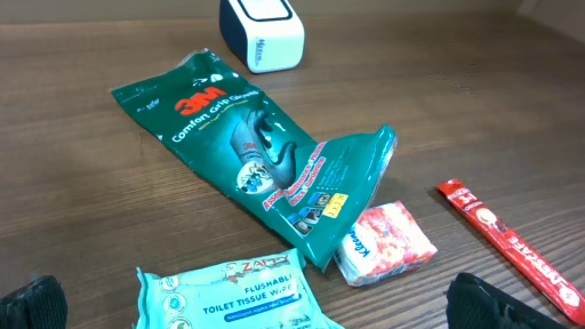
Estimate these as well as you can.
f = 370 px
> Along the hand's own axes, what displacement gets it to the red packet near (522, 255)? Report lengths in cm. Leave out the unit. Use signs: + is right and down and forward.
23, 14, 18
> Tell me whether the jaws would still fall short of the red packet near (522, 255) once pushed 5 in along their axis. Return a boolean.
true
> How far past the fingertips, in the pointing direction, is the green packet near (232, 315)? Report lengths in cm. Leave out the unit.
9
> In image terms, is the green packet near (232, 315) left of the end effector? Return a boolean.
true
